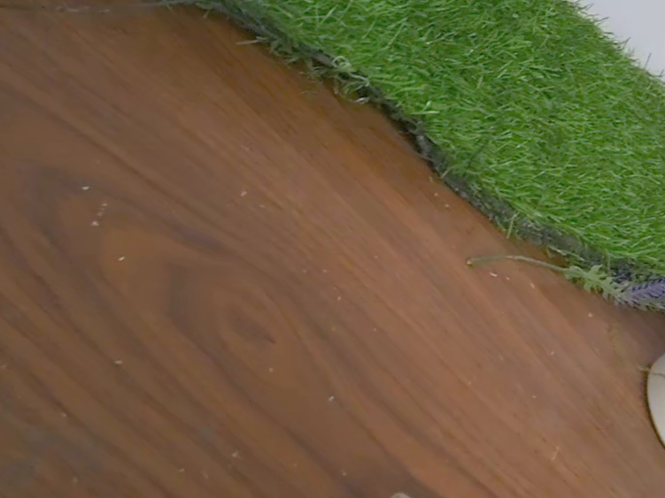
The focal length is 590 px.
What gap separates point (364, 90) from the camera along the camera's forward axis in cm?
32.9

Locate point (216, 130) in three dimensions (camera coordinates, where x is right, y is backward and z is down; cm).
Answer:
(-4.5, -30.5, -4.6)

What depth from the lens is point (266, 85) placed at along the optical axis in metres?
0.330

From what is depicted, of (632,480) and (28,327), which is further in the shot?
(632,480)

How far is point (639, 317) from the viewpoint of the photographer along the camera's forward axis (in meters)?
0.368

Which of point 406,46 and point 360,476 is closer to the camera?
point 360,476

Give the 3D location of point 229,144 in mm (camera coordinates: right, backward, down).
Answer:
(-40, -304, -41)

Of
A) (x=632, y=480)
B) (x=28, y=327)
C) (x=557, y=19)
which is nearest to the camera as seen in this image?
(x=28, y=327)

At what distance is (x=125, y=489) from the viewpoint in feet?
0.691

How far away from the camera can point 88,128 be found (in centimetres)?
27.8

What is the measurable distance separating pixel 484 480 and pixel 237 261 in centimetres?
14.3

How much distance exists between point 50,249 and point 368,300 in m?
0.120

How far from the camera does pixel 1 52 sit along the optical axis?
0.281 metres

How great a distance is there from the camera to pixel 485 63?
35.9cm

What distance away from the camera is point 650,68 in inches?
18.82

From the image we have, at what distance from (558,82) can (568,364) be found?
0.173 meters

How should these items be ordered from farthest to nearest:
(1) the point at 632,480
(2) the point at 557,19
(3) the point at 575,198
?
(2) the point at 557,19, (3) the point at 575,198, (1) the point at 632,480

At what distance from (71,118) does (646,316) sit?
0.331 metres

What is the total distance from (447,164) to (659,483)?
0.215 m

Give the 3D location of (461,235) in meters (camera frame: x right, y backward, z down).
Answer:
(0.074, -0.339, -0.007)

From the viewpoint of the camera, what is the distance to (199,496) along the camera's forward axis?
0.712ft

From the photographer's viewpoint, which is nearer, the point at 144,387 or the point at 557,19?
the point at 144,387

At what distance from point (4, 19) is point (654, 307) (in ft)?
1.169
